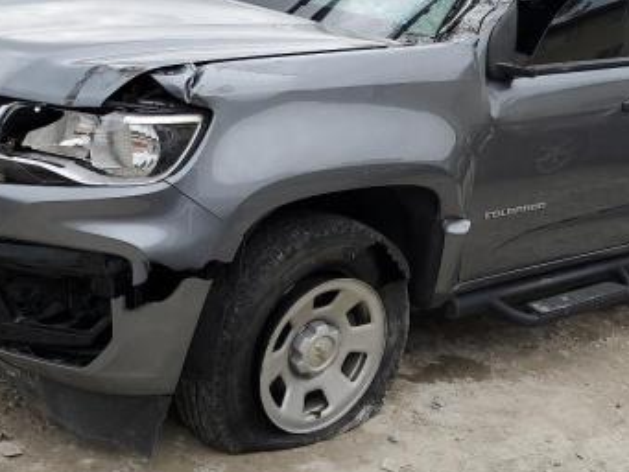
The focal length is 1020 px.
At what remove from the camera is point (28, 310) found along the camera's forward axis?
291cm

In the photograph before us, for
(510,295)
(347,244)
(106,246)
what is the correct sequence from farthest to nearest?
1. (510,295)
2. (347,244)
3. (106,246)

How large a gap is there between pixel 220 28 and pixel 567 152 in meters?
1.41

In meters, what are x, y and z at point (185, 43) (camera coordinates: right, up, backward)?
(-0.38, 0.58, -3.07)

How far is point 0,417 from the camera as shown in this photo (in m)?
3.43

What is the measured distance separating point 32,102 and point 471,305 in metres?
1.80

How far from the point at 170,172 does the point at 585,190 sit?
6.36 feet

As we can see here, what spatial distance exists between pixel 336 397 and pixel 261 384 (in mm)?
375

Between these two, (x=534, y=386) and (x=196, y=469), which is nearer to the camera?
(x=196, y=469)

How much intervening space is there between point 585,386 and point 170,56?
7.83 ft

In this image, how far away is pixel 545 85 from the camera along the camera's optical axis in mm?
3730

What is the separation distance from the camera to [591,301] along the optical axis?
4.16 metres

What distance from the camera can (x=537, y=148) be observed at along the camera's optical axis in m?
3.72

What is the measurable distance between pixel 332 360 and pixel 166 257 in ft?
2.80

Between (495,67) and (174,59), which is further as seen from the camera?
(495,67)

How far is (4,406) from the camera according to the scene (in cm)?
349

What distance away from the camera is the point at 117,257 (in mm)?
2752

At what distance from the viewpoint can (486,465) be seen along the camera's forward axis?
3535 millimetres

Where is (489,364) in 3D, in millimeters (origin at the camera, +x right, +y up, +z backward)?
(759, -555, -4385)

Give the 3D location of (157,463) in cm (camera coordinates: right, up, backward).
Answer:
(-49, -71, -326)

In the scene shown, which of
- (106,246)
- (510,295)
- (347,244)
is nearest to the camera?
(106,246)

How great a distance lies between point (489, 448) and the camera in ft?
12.0

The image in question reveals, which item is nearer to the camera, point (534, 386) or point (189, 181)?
point (189, 181)
